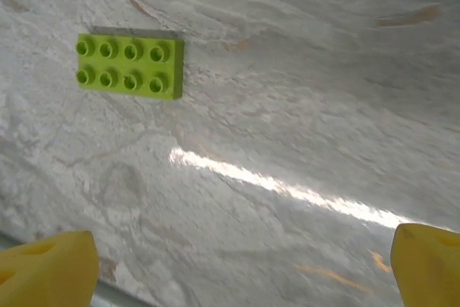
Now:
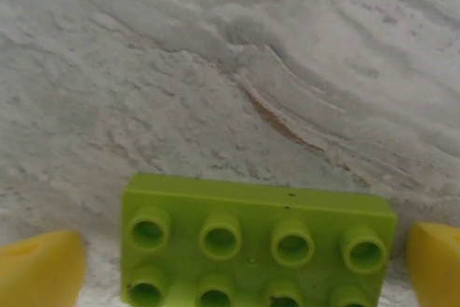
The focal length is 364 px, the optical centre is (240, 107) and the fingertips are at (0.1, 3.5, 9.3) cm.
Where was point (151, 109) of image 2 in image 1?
[94, 5]
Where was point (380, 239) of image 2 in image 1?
[160, 47]
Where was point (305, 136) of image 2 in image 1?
[149, 12]
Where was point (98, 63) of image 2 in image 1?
out of view
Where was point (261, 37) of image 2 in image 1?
out of view
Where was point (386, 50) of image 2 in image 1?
out of view
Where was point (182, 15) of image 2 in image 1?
out of view
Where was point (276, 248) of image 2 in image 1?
[124, 52]
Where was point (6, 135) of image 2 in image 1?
[48, 20]
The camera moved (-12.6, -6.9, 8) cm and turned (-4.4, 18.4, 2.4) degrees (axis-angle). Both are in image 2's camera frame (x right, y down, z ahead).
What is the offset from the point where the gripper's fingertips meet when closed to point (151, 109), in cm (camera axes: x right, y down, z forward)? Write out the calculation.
In image 1: (94, 5)
Lens distortion: small
Without the rotation = (94, 5) rotated by (4.4, -18.4, -2.4) degrees = (-82, -42)
Shift in x = -82 − 151 = -233 px
Pixels from centre = -82 − 240 = -322 px
Depth = (focal length × move right − pixels from centre × move ahead) / shift = (364 × (-12.6) − (-322) × 8) / (-233) = (-4586.4 − (-2576)) / (-233) = -2010.4 / (-233) = 8.6 cm
Right of the camera = (x − centre x) × depth / focal length = (151 − 240) × 8.6 / 364 = -2.1 cm
Down from the camera = (y − centre y) × depth / focal length = (109 − 107) × 8.6 / 364 = 0.0 cm
From the fingertips = (right, down, depth) − fingertips = (-2.1, 0.0, 8.6) − (0.1, 3.5, 9.3) = (-2.2, -3.5, -0.7) cm
Between the fingers? no
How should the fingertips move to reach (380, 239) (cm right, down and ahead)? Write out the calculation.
In image 1: (160, 47)
Lens distortion: small
Without the rotation = (160, 47) rotated by (4.4, -18.4, -2.4) degrees = (17, 14)
Shift in x = 17 − 380 = -363 px
Pixels from centre = 17 − 240 = -223 px
Depth = (focal length × move right − pixels from centre × move ahead) / shift = (364 × (-12.6) − (-223) × 8) / (-363) = (-4586.4 − (-1784)) / (-363) = -2802.4 / (-363) = 7.7 cm
Right of the camera = (x − centre x) × depth / focal length = (380 − 240) × 7.7 / 364 = 3.0 cm
Down from the camera = (y − centre y) × depth / focal length = (239 − 107) × 7.7 / 364 = 2.8 cm
From the fingertips = (right, down, depth) − fingertips = (3.0, 2.8, 7.7) − (0.1, 3.5, 9.3) = (2.9, -0.7, -1.6) cm
Between the fingers? maybe
